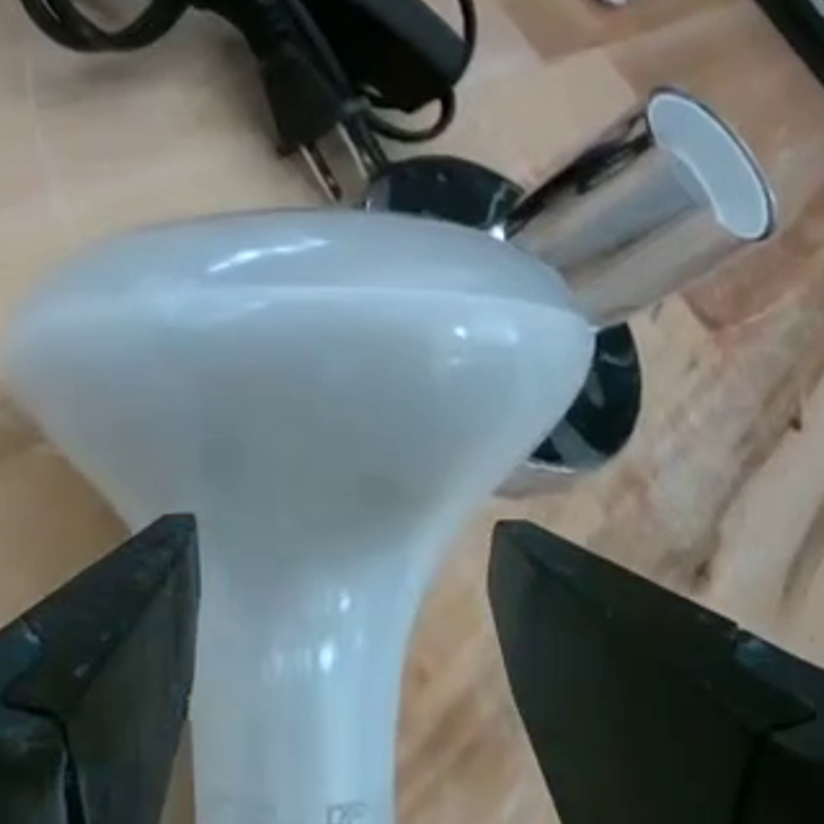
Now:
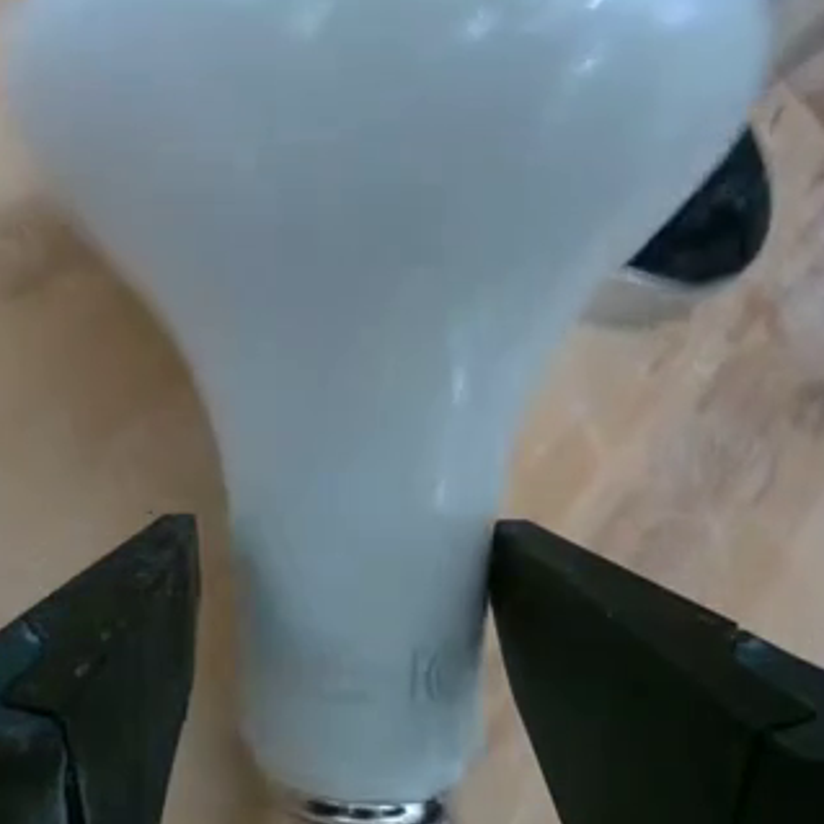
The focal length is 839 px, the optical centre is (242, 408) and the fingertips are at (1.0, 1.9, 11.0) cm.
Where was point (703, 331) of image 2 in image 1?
[581, 504]
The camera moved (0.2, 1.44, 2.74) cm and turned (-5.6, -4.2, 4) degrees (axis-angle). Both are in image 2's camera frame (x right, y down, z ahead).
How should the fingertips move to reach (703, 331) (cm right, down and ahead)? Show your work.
Match in image 1: (581, 504)
Lens distortion: small
Without the rotation = (581, 504) rotated by (5.6, 4.2, -4) degrees = (656, 397)
Parallax in y = 397 − 331 = 66 px
Pixels from centre = 397 − 408 = -11 px
Depth = (focal length × move down − pixels from centre × move ahead) / parallax = (839 × 1.44 − (-11) × 2.74) / 66 = (1208.16 − (-30.14)) / 66 = 1238.3 / 66 = 18.8 cm
Right of the camera = (x − centre x) × depth / focal length = (703 − 242) × 18.8 / 839 = 10.3 cm
Down from the camera = (y − centre y) × depth / focal length = (331 − 408) × 18.8 / 839 = -1.7 cm
From the fingertips = (right, down, depth) − fingertips = (10.3, -1.7, 18.8) − (1.0, 1.9, 11.0) = (9.3, -3.6, 7.8) cm
Is that point where the fingertips would close? no
